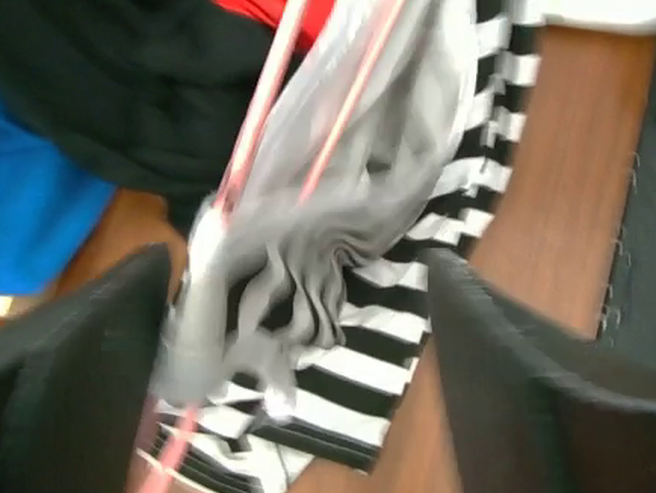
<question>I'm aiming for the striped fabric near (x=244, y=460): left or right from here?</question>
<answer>Left</answer>
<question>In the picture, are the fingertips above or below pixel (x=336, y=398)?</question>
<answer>Above</answer>
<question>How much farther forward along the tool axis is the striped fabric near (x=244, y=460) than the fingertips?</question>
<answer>3 centimetres</answer>
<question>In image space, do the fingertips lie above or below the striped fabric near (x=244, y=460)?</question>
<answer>Above</answer>
